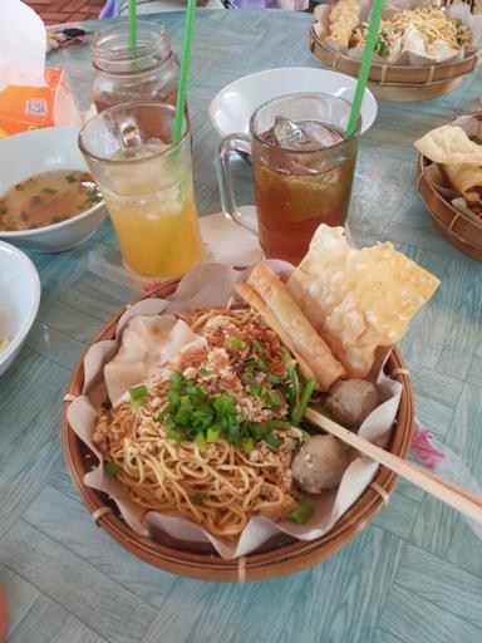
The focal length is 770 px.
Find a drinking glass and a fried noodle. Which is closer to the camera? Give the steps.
Drinking glass: pixel (146, 186), depth ~ 57.3 cm
Fried noodle: pixel (214, 464), depth ~ 48.4 cm
Depths: 48.4 < 57.3
Closer: fried noodle
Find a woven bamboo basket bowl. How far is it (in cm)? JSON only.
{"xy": [271, 551], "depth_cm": 42.9}
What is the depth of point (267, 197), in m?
0.58
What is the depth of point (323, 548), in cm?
42.7
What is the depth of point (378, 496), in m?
0.44
